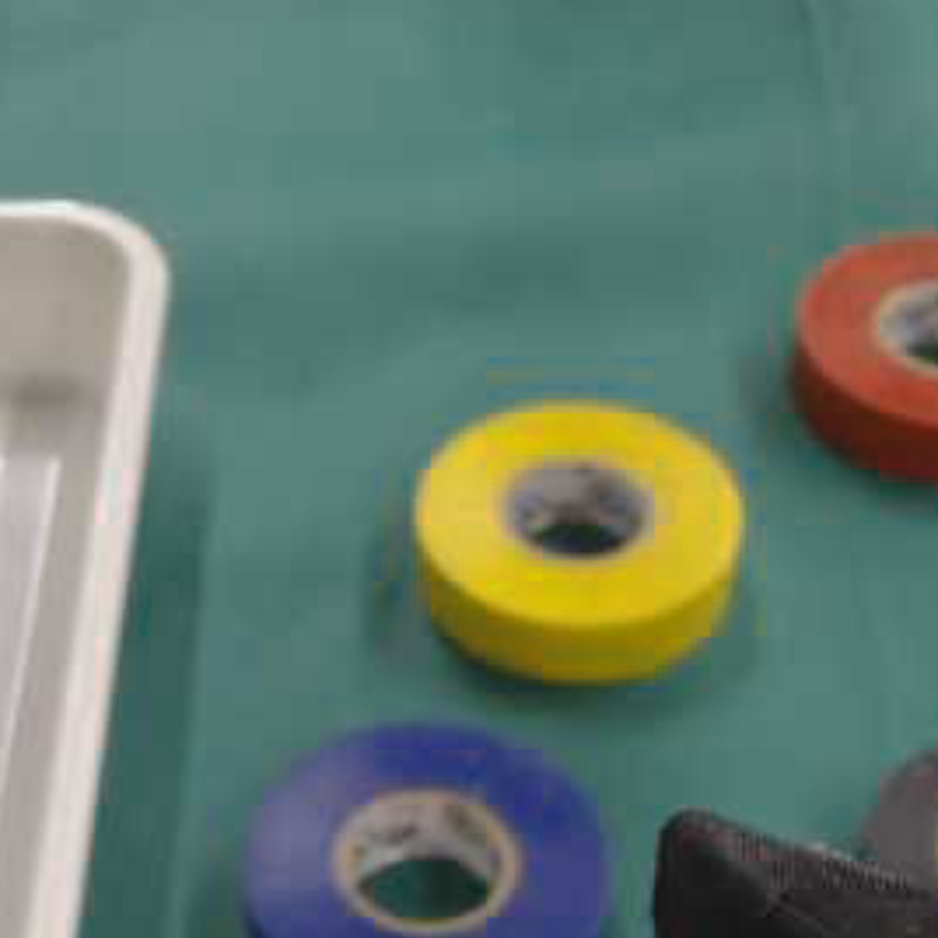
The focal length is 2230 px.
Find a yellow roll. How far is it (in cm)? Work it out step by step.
Pixel: (579, 523)
Opposite edges: (418, 542), (740, 542)
Apparent size = 740 − 418 = 322 px
Physical size ≈ 7.3 cm
Depth = focal length × physical size / apparent size = 2230 × 7.3 / 322 = 50.6 cm
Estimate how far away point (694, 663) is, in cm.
50.7
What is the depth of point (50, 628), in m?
0.516
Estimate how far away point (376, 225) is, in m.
0.616
